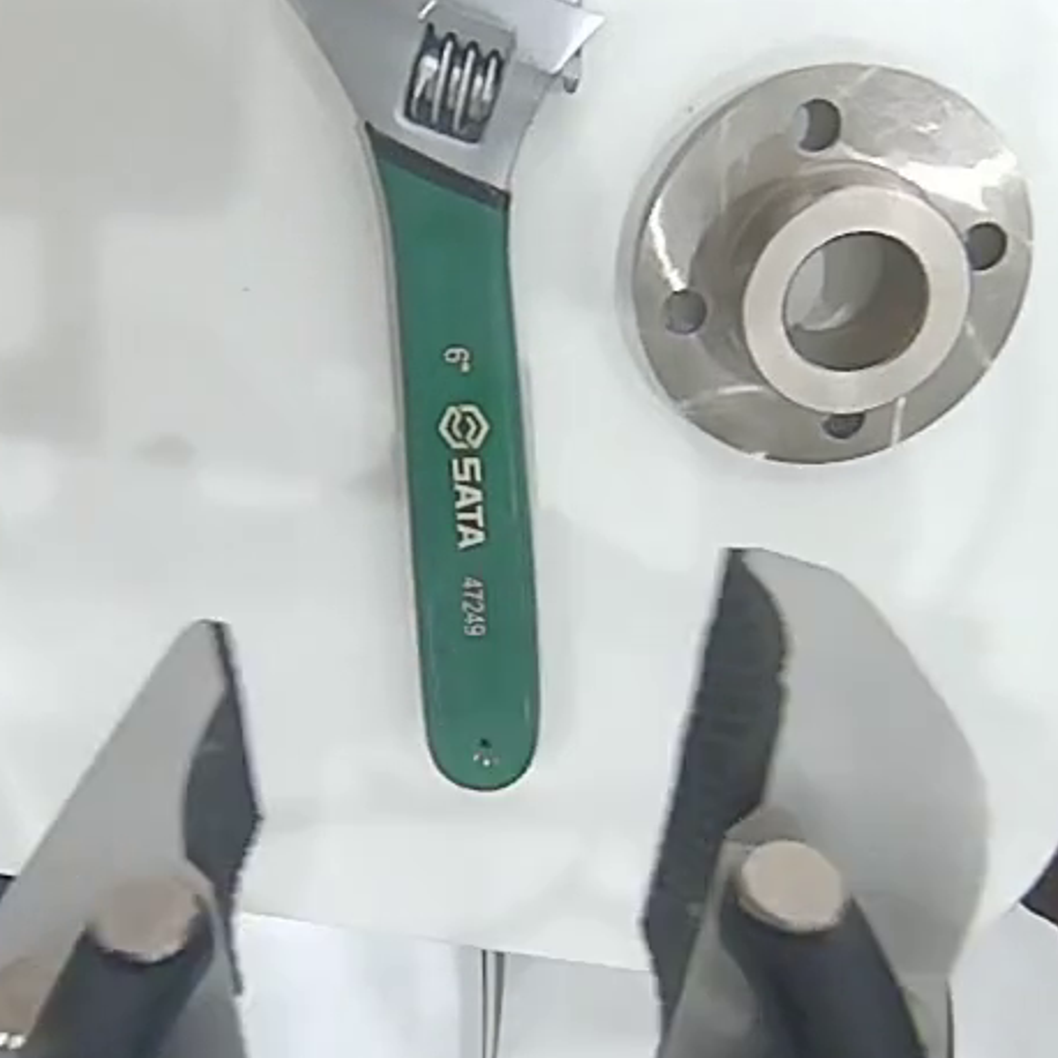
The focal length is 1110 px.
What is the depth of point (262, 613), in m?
0.202
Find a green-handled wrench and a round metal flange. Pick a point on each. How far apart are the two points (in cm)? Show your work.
Green-handled wrench: pixel (442, 51), depth: about 14.7 cm
Round metal flange: pixel (832, 246), depth: about 14.7 cm
Gap in the image plane: about 5.9 cm
Depth gap = 14.7 - 14.7 = 0.0 cm
Total distance = sqrt(gap in the image plane^2 + depth gap^2) = sqrt(5.9^2 + 0.0^2) = 5.9 cm
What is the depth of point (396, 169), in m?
0.156
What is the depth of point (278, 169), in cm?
16.4
